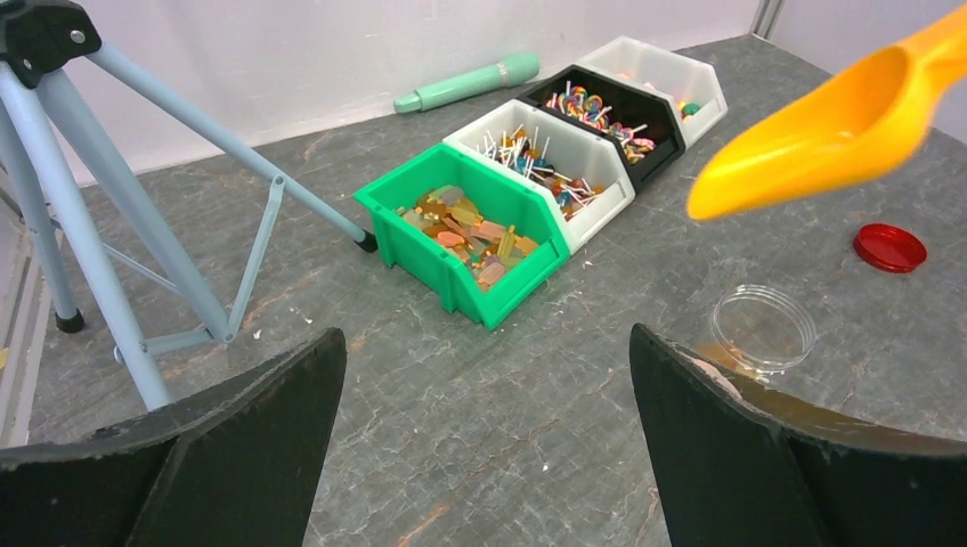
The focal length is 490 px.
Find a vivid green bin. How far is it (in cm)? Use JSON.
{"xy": [509, 202], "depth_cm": 49.3}
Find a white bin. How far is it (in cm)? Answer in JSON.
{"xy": [582, 154], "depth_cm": 55.2}
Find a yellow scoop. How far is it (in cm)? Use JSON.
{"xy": [840, 137], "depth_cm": 23.7}
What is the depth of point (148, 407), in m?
0.292
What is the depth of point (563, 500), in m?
0.361
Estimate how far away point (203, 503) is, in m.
0.075
